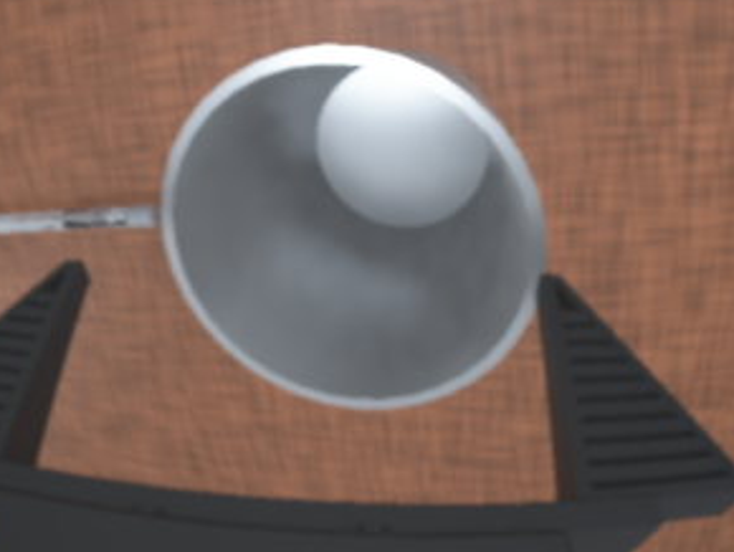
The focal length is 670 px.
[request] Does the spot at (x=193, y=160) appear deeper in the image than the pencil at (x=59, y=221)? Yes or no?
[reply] No.
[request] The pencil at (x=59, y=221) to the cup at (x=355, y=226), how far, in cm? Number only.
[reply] 12.7
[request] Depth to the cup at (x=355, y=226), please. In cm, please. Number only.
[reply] 22.4
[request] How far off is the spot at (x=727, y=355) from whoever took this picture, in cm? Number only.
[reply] 22.9
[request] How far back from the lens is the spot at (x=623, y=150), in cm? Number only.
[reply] 20.3
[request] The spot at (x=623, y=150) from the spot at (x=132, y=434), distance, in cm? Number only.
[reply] 26.0
